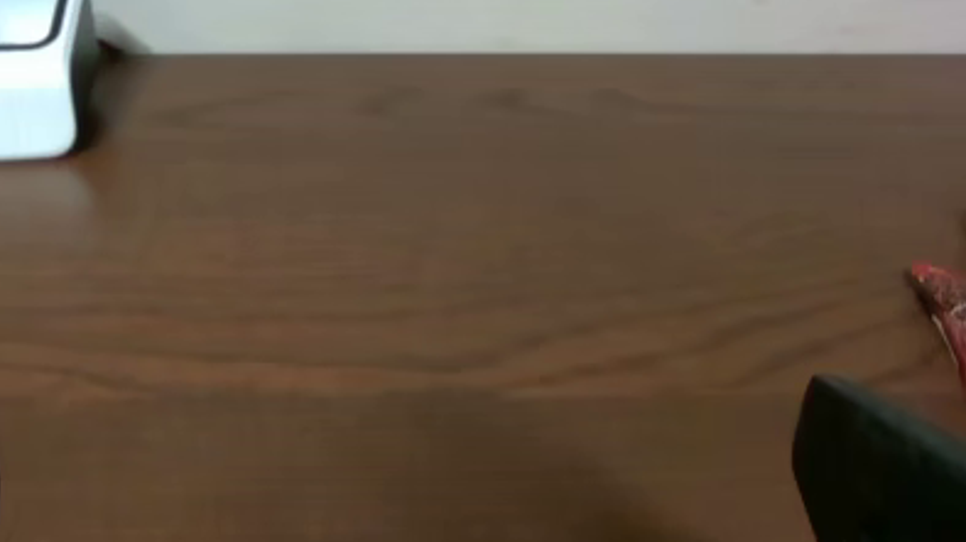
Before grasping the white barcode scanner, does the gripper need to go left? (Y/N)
Y.
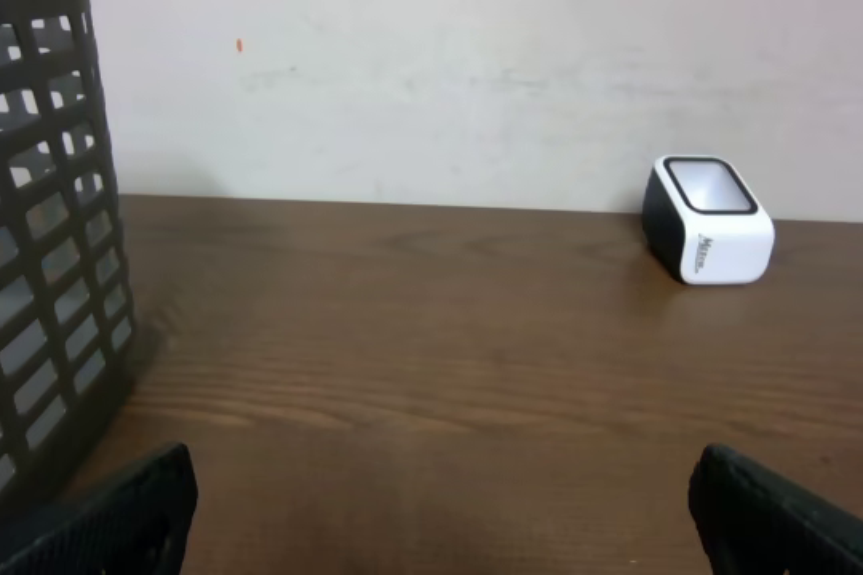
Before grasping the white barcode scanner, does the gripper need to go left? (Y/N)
N.
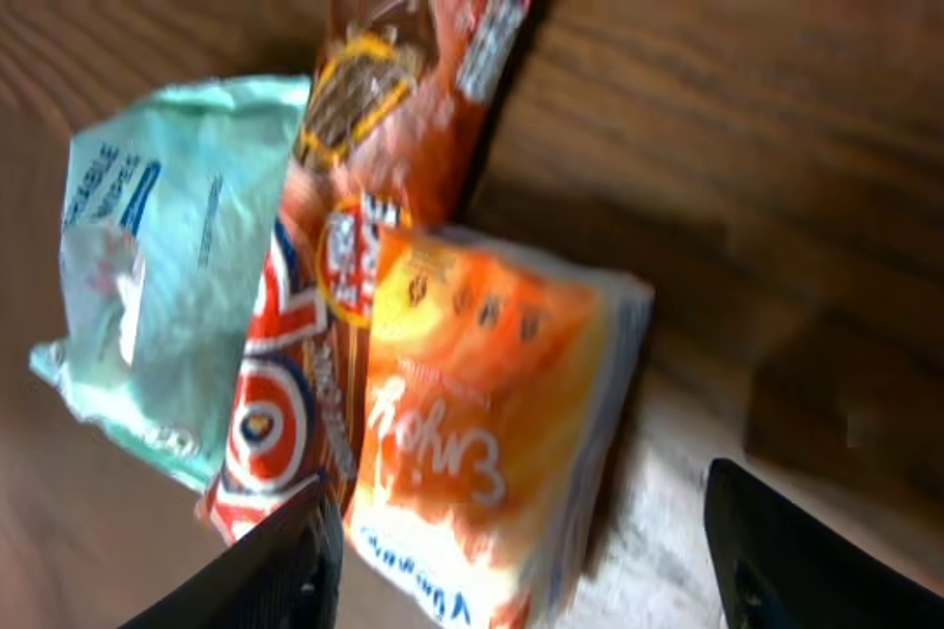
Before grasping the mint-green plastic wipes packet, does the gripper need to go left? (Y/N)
Y.
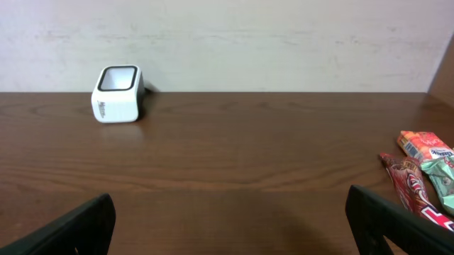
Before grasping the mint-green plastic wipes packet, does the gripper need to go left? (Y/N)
N.
